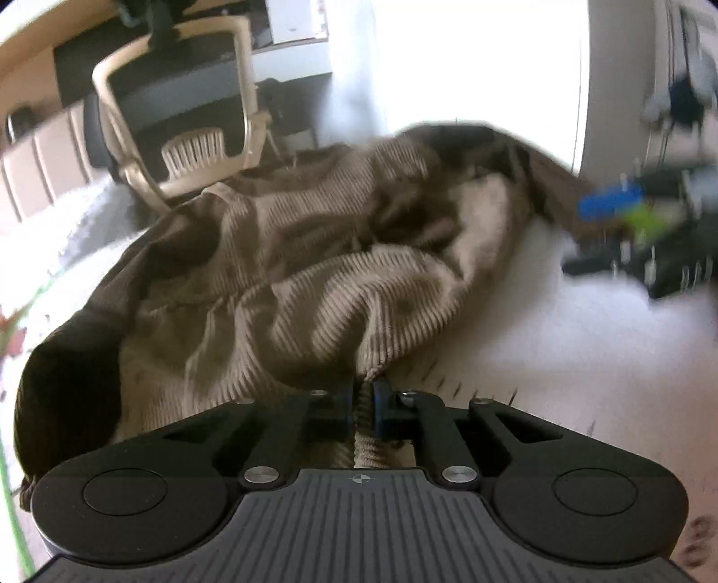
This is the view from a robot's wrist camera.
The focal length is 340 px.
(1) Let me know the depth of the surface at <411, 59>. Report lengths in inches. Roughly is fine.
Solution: 34 inches.
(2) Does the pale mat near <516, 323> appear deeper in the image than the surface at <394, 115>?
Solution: Nope.
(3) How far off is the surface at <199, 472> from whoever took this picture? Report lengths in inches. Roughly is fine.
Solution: 2 inches.
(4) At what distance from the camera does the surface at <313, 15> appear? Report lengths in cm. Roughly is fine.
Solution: 122 centimeters.
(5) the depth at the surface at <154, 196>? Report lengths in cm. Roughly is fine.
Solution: 83 centimeters.
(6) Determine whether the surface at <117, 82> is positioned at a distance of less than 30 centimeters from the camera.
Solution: Nope.
